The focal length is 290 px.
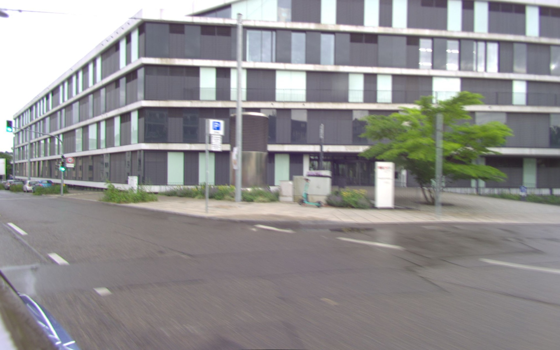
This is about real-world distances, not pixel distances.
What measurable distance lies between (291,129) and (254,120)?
7.30 m

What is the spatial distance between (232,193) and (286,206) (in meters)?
4.87

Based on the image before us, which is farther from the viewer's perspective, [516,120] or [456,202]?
[516,120]

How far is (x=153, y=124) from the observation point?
83.0 feet

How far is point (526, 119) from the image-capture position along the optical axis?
2556cm

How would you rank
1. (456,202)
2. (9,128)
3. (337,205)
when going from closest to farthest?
(337,205) < (456,202) < (9,128)

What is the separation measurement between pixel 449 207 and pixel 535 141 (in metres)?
18.8

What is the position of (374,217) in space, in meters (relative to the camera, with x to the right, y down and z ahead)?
(3.59, 1.54, 10.56)

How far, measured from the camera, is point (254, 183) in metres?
18.7

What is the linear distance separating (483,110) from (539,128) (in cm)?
546

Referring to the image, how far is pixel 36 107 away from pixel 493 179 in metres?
71.4

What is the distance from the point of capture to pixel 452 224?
31.6 feet

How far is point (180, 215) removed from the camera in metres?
11.8

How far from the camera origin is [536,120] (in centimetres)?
2568

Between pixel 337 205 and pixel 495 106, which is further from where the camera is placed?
pixel 495 106

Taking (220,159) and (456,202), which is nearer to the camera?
(456,202)

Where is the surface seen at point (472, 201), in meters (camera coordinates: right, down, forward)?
(11.45, 1.58, 16.92)

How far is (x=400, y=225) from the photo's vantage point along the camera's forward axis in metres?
9.34

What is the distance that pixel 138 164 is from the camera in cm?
2605

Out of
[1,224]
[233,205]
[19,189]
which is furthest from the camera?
[19,189]

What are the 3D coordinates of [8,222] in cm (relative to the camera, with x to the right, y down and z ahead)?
(-906, 159, 986)

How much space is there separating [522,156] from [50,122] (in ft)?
213

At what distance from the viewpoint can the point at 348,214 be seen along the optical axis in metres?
11.2
